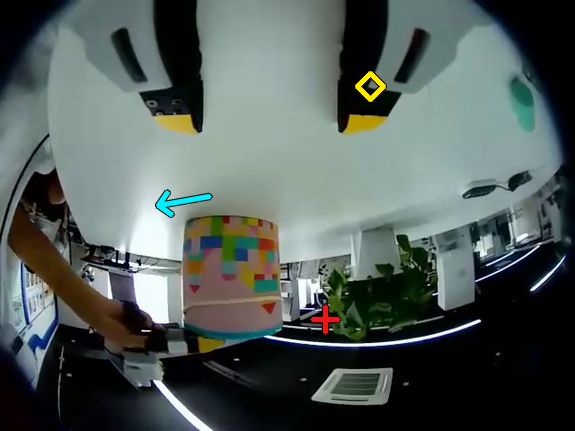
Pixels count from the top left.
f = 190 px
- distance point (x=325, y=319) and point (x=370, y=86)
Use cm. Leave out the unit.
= 637.8
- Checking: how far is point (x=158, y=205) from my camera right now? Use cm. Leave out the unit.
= 24.7
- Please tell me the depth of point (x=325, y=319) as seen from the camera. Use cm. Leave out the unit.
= 521.8
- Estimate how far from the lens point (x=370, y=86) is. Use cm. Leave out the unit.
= 6.1
